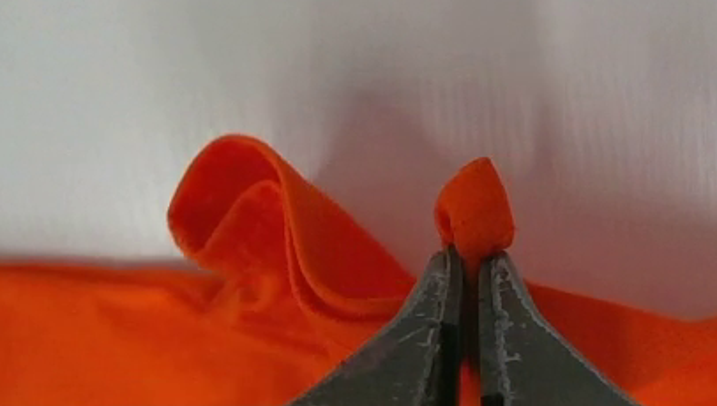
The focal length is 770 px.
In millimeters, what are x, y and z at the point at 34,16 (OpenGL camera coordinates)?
(-95, 56, -245)

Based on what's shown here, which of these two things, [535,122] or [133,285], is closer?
[535,122]

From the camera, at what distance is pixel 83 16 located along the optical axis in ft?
0.79

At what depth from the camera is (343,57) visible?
216 mm

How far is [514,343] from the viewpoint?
9.6cm

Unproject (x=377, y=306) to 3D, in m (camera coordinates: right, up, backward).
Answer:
(0.005, -0.026, -0.196)

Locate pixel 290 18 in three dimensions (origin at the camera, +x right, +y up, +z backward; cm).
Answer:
(-1.8, 5.2, -21.8)

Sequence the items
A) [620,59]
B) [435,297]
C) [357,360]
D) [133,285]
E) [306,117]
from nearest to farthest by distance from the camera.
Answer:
[357,360]
[435,297]
[620,59]
[306,117]
[133,285]

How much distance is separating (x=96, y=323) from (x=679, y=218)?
0.587 feet

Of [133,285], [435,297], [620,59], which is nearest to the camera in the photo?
[435,297]

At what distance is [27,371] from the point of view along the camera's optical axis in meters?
0.27

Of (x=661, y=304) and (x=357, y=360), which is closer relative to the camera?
(x=357, y=360)

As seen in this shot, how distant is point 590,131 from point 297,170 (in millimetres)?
85

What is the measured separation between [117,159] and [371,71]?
85 millimetres

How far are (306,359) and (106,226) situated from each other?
76mm

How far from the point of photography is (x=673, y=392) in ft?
0.62

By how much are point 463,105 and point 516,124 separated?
0.051 feet

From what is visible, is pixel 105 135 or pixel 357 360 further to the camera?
pixel 105 135

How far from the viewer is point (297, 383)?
0.24 metres

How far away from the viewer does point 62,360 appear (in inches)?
10.40

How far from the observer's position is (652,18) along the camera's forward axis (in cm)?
18.6

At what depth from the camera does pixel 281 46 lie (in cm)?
22.1

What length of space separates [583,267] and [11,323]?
0.18m
